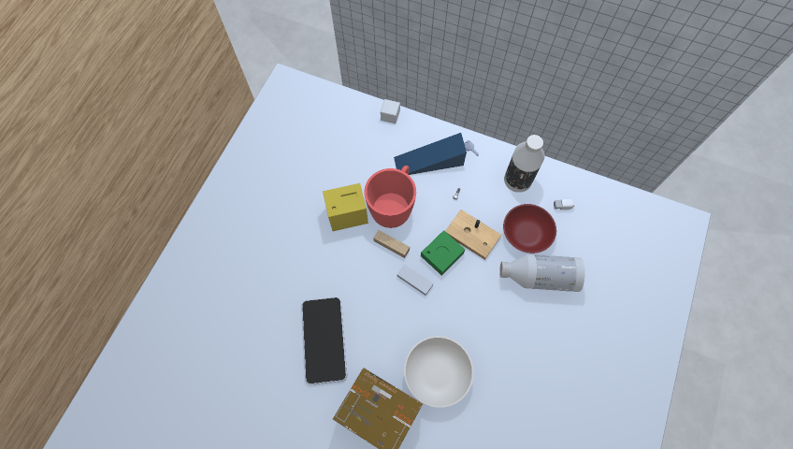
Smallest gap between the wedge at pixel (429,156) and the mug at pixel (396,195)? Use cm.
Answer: 2.3
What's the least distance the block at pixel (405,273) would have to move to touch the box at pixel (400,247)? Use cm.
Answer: 1.6
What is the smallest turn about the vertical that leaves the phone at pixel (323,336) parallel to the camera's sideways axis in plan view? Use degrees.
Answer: 84
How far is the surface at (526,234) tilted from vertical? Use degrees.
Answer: 90
